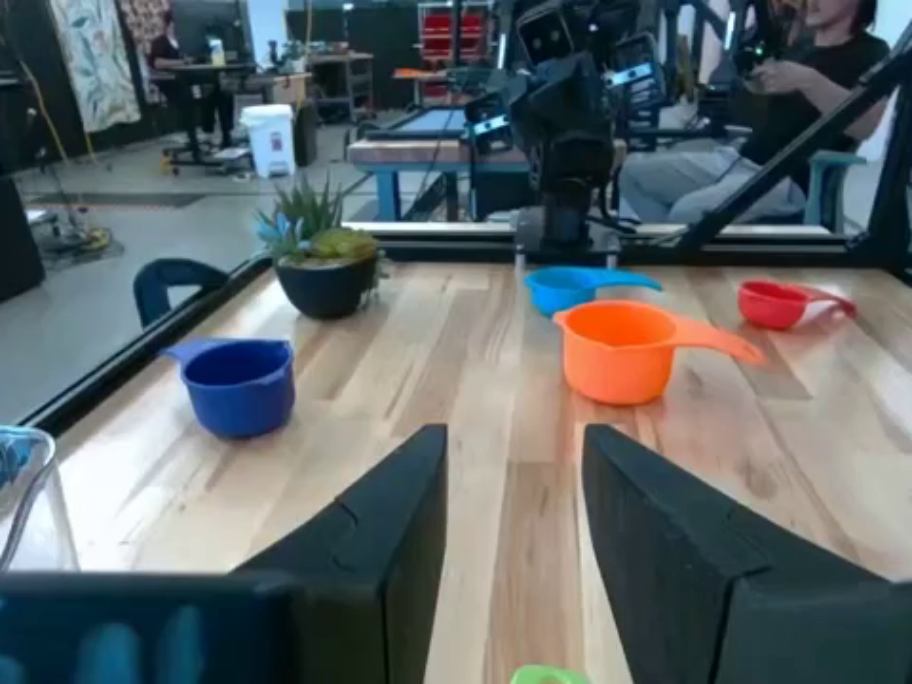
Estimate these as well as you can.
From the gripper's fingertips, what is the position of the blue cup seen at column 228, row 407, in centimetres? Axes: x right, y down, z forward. -16.9, 2.1, 30.1
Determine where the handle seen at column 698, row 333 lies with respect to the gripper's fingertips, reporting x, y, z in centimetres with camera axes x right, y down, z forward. 15.3, -2.9, 32.6
